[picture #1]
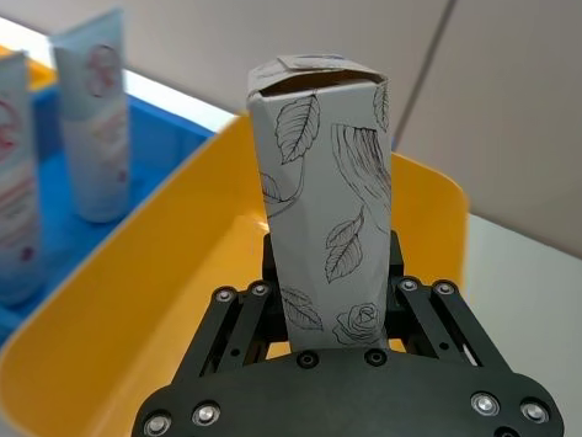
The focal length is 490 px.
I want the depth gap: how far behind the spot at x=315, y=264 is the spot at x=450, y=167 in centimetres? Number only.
42.5
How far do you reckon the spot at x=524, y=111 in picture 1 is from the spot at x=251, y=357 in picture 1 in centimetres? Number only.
45.1
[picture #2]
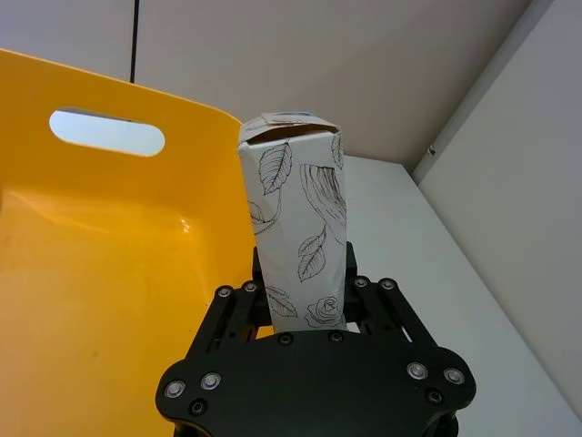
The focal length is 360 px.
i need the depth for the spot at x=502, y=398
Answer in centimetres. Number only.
34.4
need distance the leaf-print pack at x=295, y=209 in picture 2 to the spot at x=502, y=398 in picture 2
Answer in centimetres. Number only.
35.1
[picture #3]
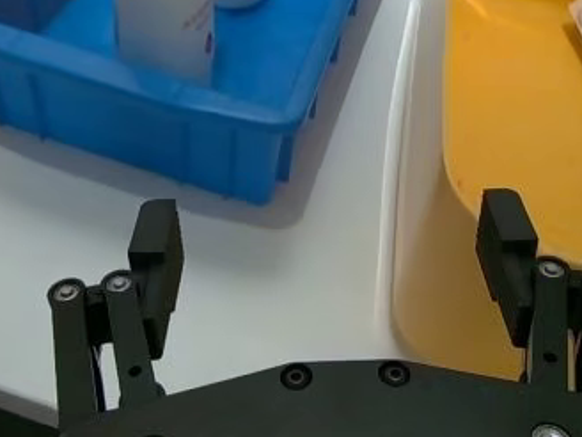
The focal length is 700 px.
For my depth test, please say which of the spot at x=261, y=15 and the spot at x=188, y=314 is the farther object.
spot at x=261, y=15
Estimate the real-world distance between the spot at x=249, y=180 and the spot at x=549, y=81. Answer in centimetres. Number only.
20.6
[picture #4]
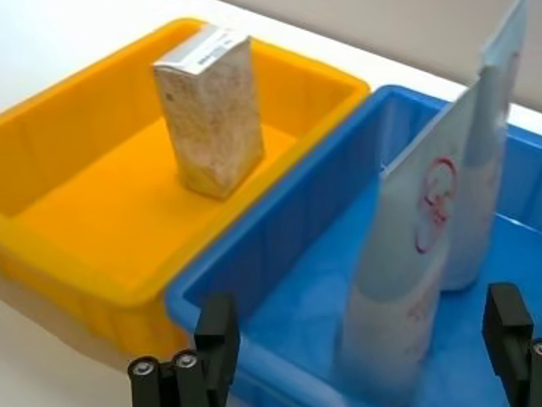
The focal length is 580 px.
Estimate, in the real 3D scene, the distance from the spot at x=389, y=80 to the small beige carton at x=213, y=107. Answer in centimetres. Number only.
23.6
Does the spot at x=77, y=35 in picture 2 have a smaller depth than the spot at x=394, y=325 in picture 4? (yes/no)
no
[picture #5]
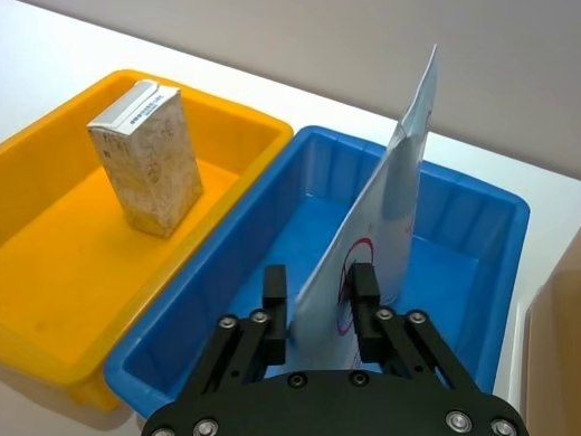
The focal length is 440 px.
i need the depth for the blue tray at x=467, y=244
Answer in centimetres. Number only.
34.7
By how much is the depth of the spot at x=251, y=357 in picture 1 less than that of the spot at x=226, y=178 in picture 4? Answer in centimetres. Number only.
27.6
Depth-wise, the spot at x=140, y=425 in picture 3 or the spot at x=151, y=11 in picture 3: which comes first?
spot at x=140, y=425 in picture 3
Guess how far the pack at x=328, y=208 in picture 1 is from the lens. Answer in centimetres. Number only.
12.1
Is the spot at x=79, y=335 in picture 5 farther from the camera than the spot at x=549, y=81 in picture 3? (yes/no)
no
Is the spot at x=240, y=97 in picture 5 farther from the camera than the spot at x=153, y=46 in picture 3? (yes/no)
yes
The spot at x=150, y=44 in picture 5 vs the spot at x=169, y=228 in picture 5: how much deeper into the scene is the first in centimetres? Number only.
22.2
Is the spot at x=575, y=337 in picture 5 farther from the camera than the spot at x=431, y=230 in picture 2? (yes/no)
no
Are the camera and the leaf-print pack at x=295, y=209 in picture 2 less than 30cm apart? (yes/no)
yes
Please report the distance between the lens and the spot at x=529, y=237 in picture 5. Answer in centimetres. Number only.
37.7
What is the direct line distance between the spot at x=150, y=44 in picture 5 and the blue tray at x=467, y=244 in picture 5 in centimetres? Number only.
46.3
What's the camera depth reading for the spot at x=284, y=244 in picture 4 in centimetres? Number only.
35.4
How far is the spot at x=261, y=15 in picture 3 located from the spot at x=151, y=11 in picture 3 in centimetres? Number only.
14.2
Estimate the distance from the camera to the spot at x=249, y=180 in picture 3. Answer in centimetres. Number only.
32.2
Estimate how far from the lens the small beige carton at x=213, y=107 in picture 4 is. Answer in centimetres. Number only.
38.2
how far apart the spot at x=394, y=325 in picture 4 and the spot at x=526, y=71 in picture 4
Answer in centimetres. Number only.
37.1
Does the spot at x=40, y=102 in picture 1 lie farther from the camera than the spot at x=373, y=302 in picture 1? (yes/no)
yes
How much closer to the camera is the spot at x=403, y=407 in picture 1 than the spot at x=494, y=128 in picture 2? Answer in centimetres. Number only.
39.5
